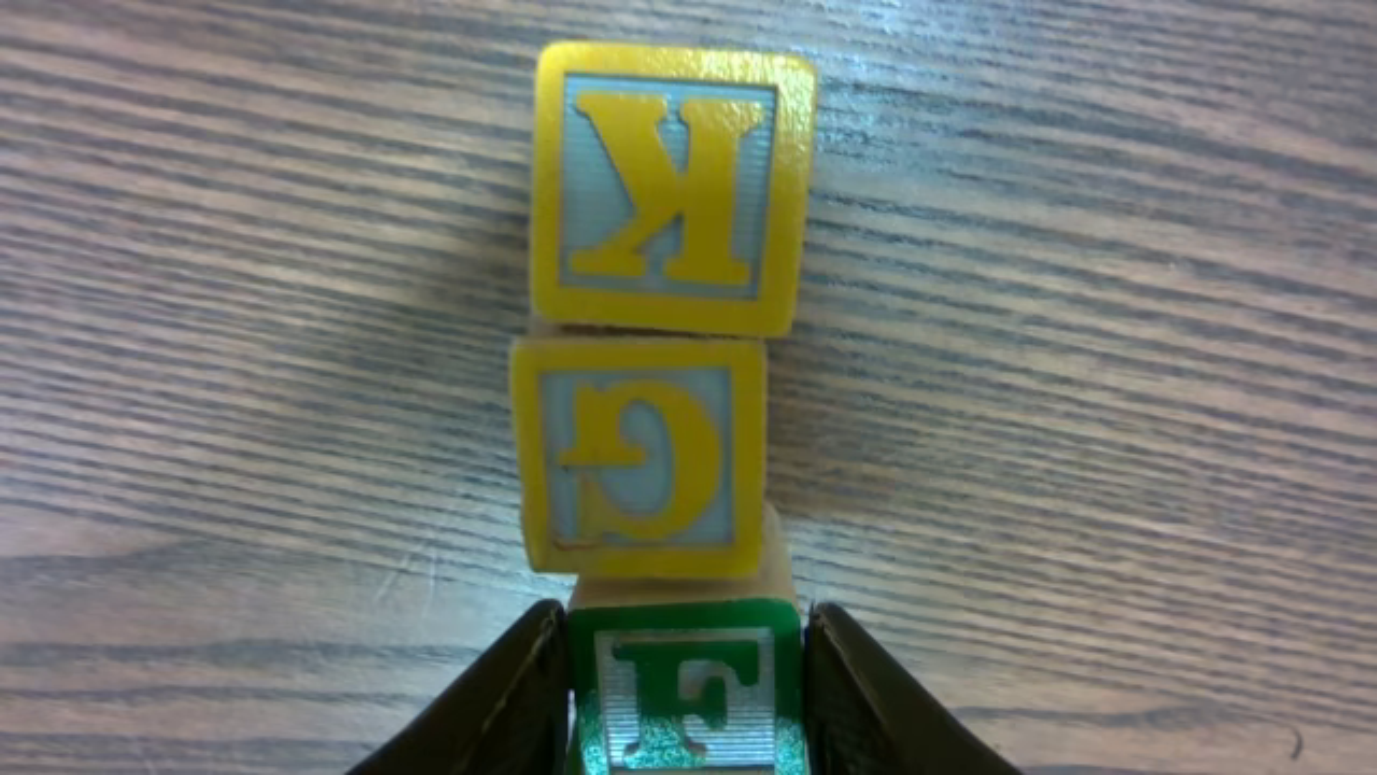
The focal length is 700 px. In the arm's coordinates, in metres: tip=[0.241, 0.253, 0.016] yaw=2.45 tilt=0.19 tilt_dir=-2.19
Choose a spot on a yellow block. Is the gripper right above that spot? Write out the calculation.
Yellow block: pixel (637, 410)
Where the gripper would land: (681, 641)
Gap right in the picture ≈ -0.005 m
Gap up in the picture ≈ 0.034 m
Picture right, in the arm's axes = (cos(yaw), sin(yaw)) = (cos(2.45), sin(2.45)) = (-0.770, 0.638)
Picture up, in the arm's axes = (-sin(yaw), cos(yaw)) = (-0.638, -0.770)
Move = gap right · picture right + gap up · picture up = -0.005 · (-0.770, 0.638) + 0.034 · (-0.638, -0.770) = (-0.018, -0.029) m
Target = tip + move = (0.241, 0.253) + (-0.018, -0.029) = (0.223, 0.224) m
Distance to move = √((-0.018)² + (-0.029)²) = 0.034 m
Lined up (within 0.02 m)? 0.034 ≥ 0.02, so no
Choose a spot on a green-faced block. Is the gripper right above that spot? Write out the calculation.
Green-faced block: pixel (685, 666)
Where the gripper would land: (681, 641)
Gap right in the picture ≈ 0.001 m
Gap up in the picture ≈ 0.003 m
Picture right, in the arm's axes = (cos(yaw), sin(yaw)) = (cos(2.45), sin(2.45)) = (-0.770, 0.638)
Picture up, in the arm's axes = (-sin(yaw), cos(yaw)) = (-0.638, -0.770)
Move = gap right · picture right + gap up · picture up = 0.001 · (-0.770, 0.638) + 0.003 · (-0.638, -0.770) = (-0.003, -0.002) m
Target = tip + move = (0.241, 0.253) + (-0.003, -0.002) = (0.238, 0.251) m
Distance to move = √((-0.003)² + (-0.002)²) = 0.004 m
Lined up (within 0.02 m)? 0.004 < 0.02, so yes
